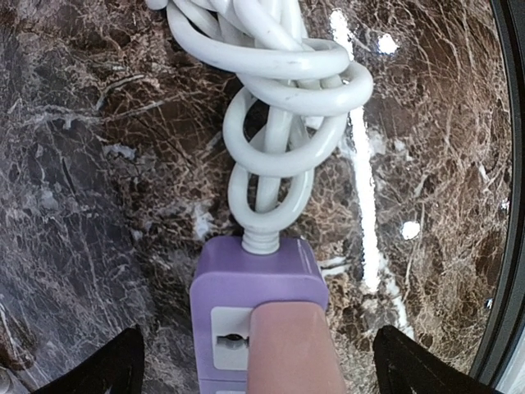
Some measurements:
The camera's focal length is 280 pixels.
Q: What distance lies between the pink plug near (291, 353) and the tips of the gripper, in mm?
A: 29 mm
